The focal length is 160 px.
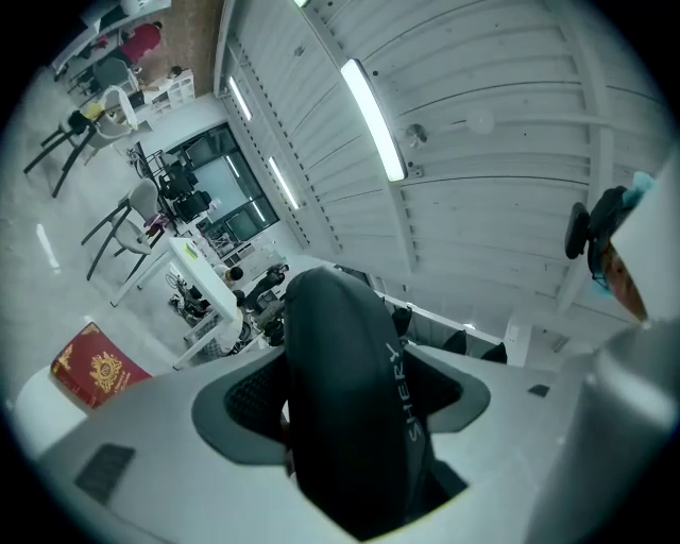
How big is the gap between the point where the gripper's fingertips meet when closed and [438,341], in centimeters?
151.9

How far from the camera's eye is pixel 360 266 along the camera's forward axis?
3502mm

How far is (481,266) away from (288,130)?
12.240 ft

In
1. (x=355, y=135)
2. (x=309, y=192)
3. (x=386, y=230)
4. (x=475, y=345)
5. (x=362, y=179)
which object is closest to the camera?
(x=475, y=345)

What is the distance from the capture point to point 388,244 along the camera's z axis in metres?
2.588

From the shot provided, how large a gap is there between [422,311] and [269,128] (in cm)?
381.6

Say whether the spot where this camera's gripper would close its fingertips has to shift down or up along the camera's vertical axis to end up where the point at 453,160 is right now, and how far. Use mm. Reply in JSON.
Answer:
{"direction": "up", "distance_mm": 1072}

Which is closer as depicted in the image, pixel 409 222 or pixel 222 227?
pixel 409 222

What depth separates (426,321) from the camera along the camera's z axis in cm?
119.9

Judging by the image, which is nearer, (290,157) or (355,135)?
(355,135)

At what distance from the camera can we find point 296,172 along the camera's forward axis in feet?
9.243

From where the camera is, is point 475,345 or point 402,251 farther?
point 402,251

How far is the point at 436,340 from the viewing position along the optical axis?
4.124ft

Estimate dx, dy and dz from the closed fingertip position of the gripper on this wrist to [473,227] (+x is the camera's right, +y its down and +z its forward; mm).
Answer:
(1369, -502, 1297)

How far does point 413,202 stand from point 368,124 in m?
1.009

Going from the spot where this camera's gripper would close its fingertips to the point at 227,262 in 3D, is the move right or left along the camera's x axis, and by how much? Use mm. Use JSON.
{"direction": "left", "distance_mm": 2996}

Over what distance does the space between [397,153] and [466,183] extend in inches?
28.60

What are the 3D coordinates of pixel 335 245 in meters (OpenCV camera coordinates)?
(-0.206, -0.570, 3.768)

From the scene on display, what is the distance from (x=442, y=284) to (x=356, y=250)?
1.832m

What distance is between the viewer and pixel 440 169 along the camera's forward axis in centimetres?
129.0

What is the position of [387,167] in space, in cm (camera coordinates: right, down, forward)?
(40.3, -95.7, 131.8)

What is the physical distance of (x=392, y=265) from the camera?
9.248ft

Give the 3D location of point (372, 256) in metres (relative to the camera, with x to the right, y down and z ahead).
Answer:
(0.564, -0.264, 3.129)

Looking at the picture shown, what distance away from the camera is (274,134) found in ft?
7.719

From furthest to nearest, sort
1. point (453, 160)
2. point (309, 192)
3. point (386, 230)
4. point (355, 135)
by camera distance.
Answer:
point (309, 192)
point (386, 230)
point (355, 135)
point (453, 160)

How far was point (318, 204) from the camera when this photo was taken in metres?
3.241

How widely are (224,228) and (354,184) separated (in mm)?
3803
